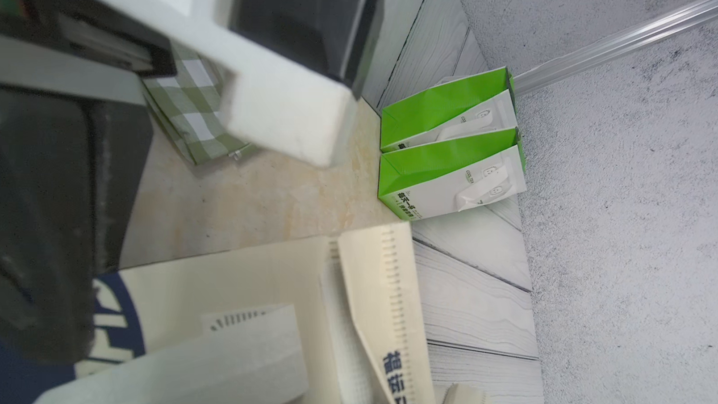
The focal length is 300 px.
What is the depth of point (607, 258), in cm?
53.9
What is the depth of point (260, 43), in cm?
6.7
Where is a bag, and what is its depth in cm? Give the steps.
Location: (451, 166)
Edge pixels: (380, 160), (518, 131)
Span in pixels = sqrt((518 - 380)**2 + (160 - 131)**2) = 141 px
True span ~ 25.5 cm
Depth = focal length * true span / span in pixels = 300 * 25.5 / 141 = 54.3 cm
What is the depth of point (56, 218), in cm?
7.8
